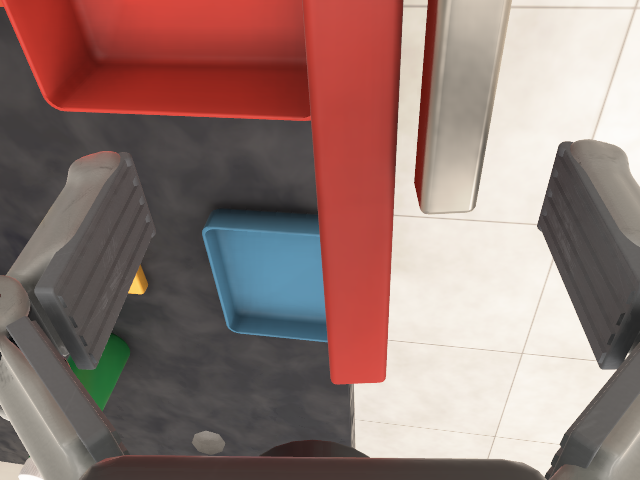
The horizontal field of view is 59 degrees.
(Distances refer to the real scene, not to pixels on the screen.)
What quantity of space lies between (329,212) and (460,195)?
0.031 meters

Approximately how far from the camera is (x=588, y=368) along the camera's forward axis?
1.641m

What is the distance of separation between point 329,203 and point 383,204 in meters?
0.012

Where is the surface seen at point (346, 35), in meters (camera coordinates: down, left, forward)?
(-0.037, -0.005, 0.102)

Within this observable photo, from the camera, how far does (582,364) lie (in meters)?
1.633

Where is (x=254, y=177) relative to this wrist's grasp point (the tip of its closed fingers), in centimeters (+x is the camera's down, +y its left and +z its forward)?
(-3.3, 5.3, 27.5)

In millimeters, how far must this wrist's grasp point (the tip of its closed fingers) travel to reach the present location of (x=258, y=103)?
190

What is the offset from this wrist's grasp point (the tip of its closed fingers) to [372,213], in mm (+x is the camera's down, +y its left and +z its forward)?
(6, -7, -4)

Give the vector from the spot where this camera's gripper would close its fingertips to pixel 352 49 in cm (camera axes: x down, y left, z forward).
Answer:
(-2.3, -0.1, -3.1)

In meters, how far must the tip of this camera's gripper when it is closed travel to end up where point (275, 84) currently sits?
0.208

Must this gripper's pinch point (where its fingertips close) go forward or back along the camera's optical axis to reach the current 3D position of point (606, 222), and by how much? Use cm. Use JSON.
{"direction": "back", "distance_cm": 3.2}

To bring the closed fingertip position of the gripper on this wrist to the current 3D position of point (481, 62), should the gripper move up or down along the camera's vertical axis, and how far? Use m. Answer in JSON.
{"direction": "up", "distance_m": 0.017}

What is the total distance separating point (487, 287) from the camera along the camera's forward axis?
4.849ft

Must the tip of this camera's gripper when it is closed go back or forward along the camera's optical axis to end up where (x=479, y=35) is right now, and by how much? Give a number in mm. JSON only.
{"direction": "back", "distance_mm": 43}

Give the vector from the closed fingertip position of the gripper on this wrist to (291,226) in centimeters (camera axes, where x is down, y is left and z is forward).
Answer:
(0.3, 2.6, 27.7)

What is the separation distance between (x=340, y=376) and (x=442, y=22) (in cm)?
11.8

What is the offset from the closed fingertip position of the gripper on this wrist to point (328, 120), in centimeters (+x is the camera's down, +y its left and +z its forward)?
(-1.2, 0.3, -2.1)

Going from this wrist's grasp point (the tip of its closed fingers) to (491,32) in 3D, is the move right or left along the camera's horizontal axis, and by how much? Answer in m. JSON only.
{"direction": "right", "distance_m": 0.023}

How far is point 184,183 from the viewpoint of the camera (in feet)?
1.397

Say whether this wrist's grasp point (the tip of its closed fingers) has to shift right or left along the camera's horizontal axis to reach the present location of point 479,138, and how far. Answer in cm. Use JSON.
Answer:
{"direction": "right", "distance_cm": 2.5}
